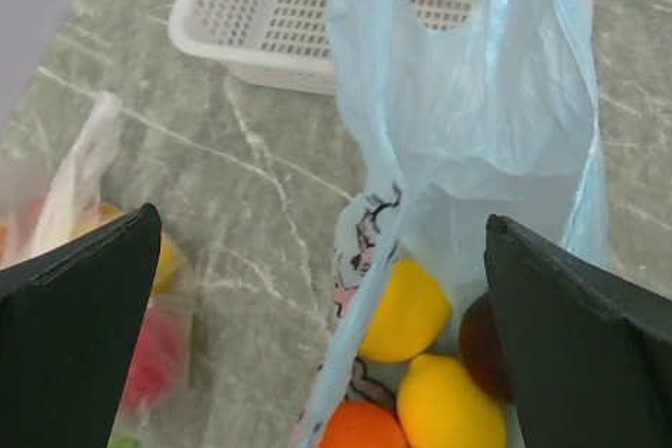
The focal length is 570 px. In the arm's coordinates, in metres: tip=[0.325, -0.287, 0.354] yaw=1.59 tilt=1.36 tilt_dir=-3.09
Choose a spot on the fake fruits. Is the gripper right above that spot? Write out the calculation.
Fake fruits: at (450, 416)
Spot straight below the gripper: (390, 376)
Error right in the image ≈ 0.041 m
Error up in the image ≈ -0.031 m
Image right, in the arm's axes = (cos(yaw), sin(yaw)) = (cos(1.59), sin(1.59)) = (-0.019, 1.000)
Image up, in the arm's axes = (-sin(yaw), cos(yaw)) = (-1.000, -0.019)
Move = error right * image right + error up * image up = 0.041 * (-0.019, 1.000) + (-0.031) * (-1.000, -0.019) = (0.030, 0.042) m
Goal = tip + move = (0.325, -0.287) + (0.030, 0.042) = (0.355, -0.245) m
Length of the move = sqrt(0.030^2 + 0.042^2) = 0.052 m
Lined up (within 0.02 m)? 0.052 >= 0.02, so no
